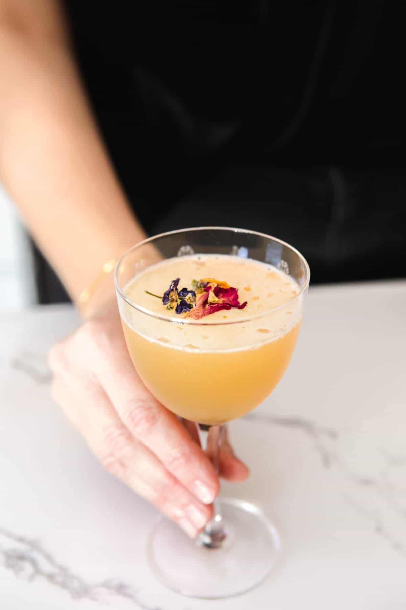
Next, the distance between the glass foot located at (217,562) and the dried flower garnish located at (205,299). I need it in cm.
approximately 13.0 centimeters
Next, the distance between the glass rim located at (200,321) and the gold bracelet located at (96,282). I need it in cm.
approximately 15.8 centimeters
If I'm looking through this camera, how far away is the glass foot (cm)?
approximately 43.5 centimeters
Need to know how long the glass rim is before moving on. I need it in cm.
approximately 7.8 centimeters
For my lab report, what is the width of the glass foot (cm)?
approximately 6.0 centimeters
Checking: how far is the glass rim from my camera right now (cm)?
approximately 35.8 centimeters
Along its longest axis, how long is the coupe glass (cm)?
approximately 16.3 centimeters
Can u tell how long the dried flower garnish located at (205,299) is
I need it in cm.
approximately 4.2 centimeters
